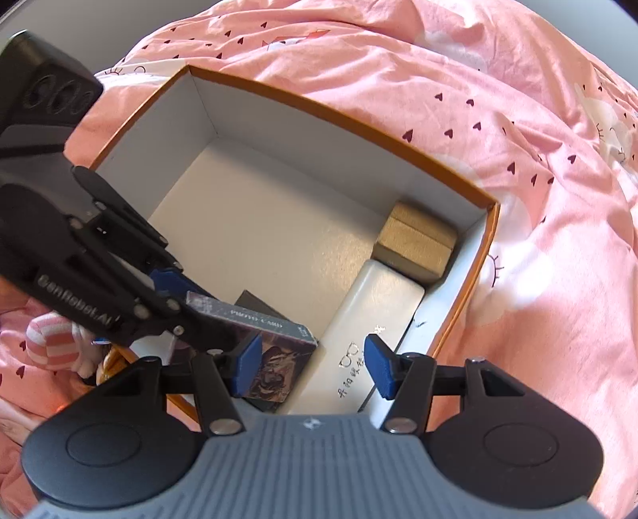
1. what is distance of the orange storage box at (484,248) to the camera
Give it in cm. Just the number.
16.3
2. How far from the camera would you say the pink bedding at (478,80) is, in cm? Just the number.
31.8
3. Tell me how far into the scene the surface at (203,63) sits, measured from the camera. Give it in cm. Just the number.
36.0
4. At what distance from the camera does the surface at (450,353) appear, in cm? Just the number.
23.5
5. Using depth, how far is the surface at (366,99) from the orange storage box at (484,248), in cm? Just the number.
21.1
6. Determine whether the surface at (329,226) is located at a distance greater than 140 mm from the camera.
yep
